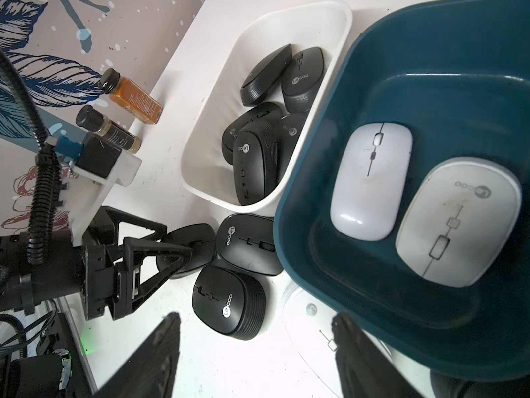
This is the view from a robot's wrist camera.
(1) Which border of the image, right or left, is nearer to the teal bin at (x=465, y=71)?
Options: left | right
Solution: right
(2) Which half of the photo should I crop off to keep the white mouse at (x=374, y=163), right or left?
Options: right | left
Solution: left
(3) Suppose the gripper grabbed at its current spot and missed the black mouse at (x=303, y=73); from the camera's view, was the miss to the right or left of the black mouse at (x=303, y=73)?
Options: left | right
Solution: left
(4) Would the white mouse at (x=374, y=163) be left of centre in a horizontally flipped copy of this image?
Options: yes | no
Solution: yes
